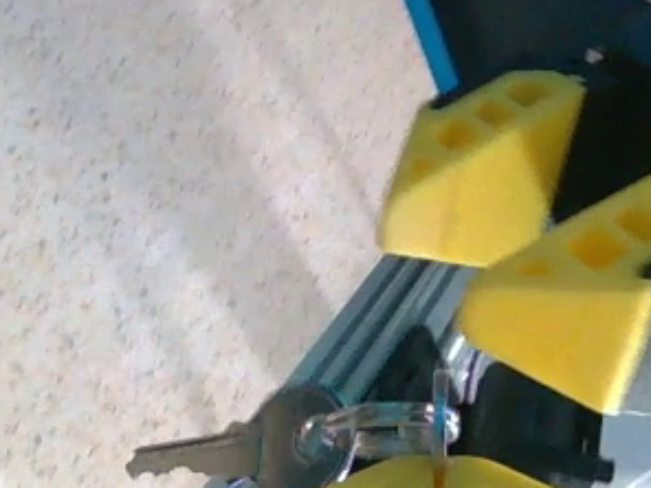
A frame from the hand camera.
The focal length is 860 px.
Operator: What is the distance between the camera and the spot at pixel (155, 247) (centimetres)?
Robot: 42.6 cm
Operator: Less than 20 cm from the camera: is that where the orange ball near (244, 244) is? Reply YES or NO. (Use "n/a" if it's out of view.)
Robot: n/a
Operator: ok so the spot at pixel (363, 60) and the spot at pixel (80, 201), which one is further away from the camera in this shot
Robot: the spot at pixel (363, 60)
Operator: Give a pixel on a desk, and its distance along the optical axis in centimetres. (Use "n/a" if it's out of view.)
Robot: (9, 104), 37.2 cm
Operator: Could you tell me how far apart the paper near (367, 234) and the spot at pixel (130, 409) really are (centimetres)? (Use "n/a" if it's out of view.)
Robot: n/a
